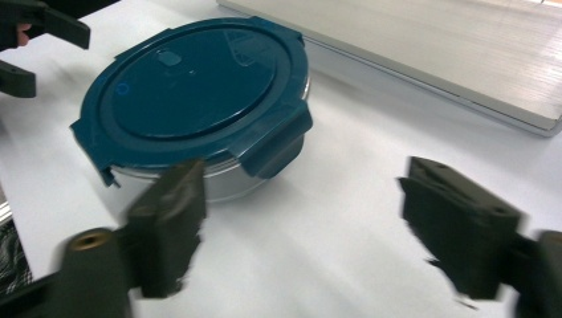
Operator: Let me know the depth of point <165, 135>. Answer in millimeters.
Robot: 155mm
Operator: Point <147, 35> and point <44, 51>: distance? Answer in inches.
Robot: 5.6in
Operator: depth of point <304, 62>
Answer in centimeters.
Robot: 17.7cm
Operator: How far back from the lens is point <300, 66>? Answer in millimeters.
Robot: 175mm
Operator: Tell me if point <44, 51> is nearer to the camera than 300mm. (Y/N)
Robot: N
